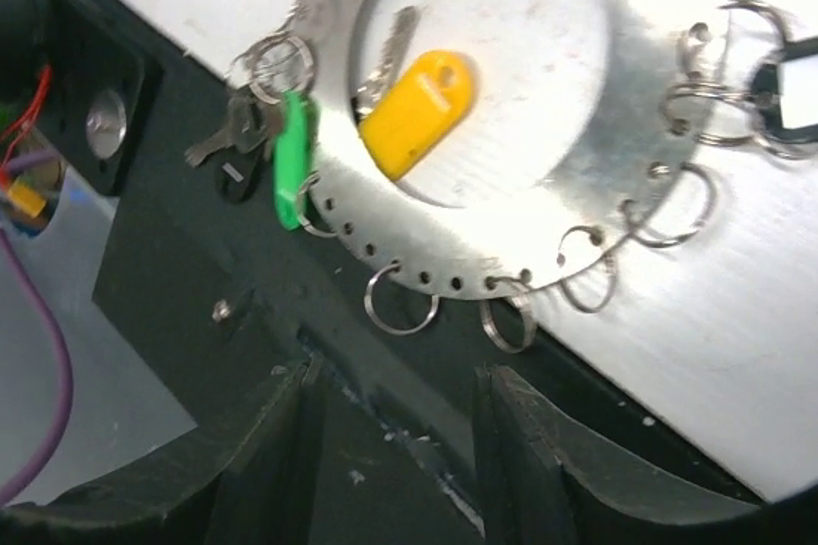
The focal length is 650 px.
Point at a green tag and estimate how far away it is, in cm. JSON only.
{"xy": [294, 143], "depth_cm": 22.5}
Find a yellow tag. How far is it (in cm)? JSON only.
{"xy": [425, 106], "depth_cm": 19.8}
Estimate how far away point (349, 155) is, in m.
0.218
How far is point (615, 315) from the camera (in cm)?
17.5
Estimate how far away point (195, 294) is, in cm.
27.5
